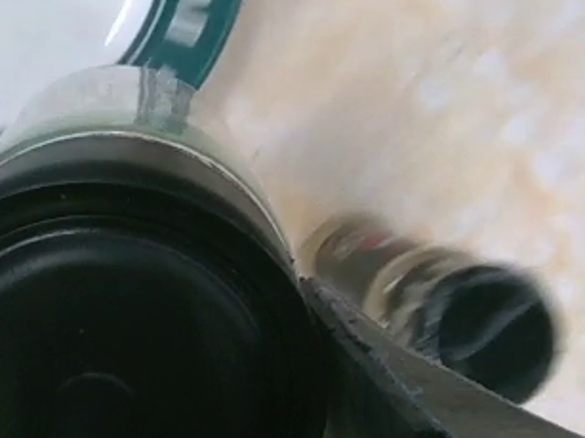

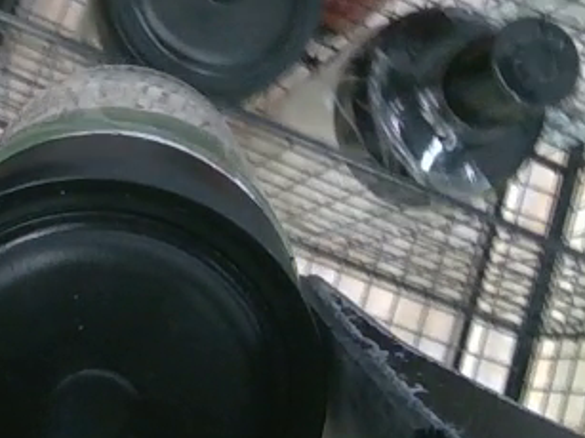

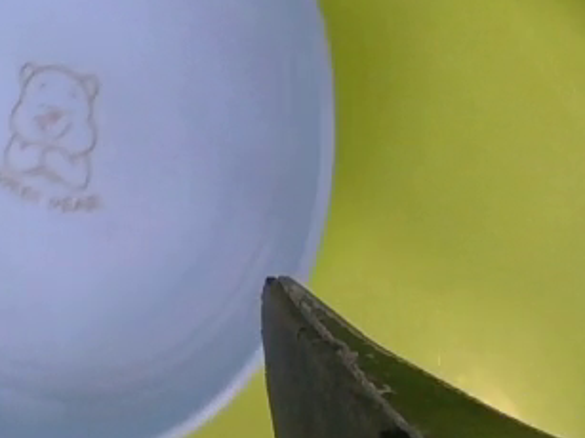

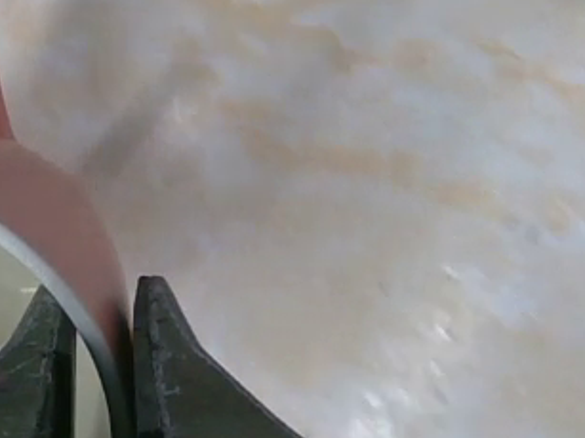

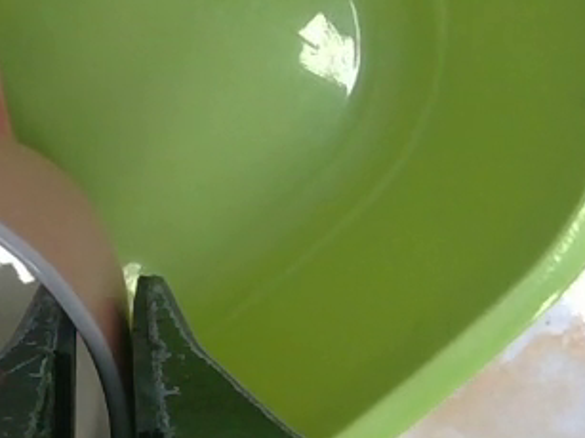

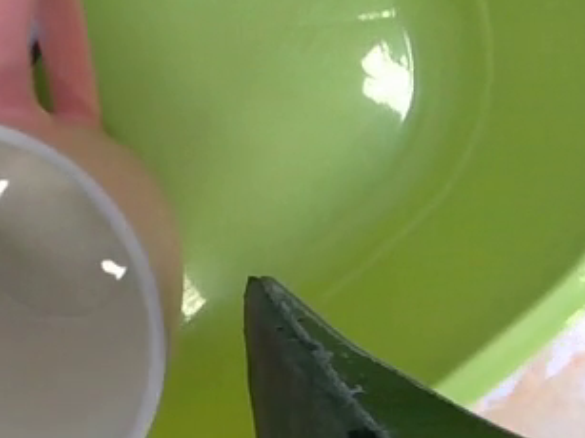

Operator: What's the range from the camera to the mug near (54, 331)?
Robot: 215 mm
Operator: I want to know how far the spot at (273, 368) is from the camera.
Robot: 125 mm
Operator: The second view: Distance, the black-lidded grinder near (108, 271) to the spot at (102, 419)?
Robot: 18 mm
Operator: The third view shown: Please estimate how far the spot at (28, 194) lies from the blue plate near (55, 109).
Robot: 30 mm
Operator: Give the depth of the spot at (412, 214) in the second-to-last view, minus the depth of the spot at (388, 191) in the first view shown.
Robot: -129 mm
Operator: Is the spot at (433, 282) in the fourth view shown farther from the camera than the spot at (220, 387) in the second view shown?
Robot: yes
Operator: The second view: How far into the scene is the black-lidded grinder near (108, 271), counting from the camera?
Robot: 101 mm
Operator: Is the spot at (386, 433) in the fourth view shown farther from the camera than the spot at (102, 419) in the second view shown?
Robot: yes
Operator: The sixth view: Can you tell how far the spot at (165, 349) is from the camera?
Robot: 150 mm
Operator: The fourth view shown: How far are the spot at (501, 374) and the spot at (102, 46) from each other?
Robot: 152 mm
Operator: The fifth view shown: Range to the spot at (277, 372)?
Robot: 190 mm
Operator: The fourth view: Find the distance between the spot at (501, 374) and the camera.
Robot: 258 mm
